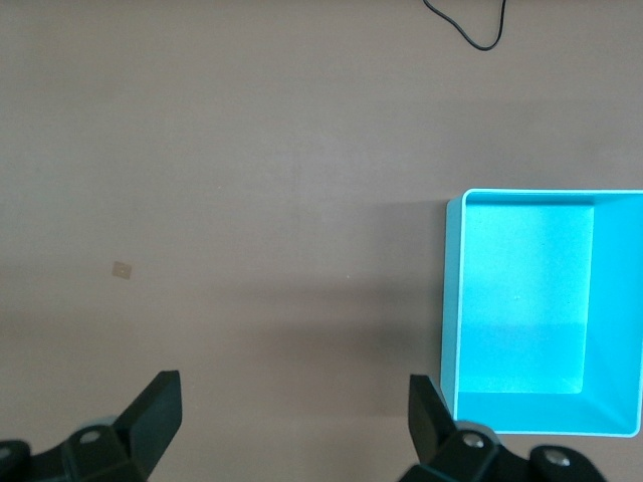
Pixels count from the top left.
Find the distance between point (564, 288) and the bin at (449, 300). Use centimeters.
18.8 cm.
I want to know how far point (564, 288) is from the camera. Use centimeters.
58.5 cm.
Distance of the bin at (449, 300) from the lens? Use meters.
0.554 m.
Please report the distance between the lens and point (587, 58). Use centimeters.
56.2 cm.
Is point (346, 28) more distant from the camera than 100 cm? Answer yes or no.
No.
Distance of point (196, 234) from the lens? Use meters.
0.598 m.
